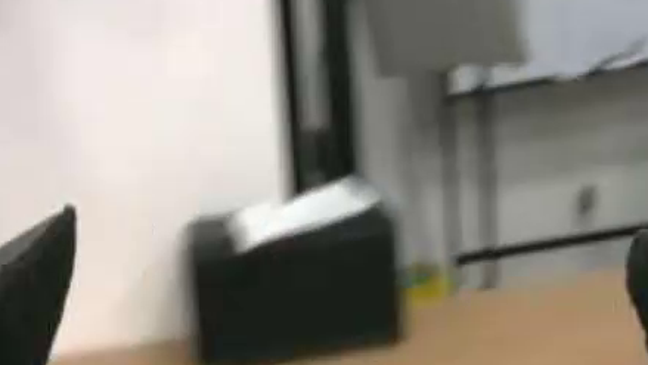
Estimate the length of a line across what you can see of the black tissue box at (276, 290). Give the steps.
True span ≈ 19.6 cm
Endpoints: (193, 297), (397, 280)
Apparent span = √((397 − 193)² + (297 − 280)²) = 205 px
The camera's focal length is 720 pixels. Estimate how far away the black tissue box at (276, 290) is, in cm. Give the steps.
Depth = focal length × true span / apparent span = 720 × 19.6 / 205 = 68.8 cm
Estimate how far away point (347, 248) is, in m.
0.68
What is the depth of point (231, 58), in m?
0.78
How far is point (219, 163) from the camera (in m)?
0.79
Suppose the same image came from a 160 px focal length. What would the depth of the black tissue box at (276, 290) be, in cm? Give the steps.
Depth = focal length × true span / apparent span = 160 × 19.6 / 205 = 15.3 cm
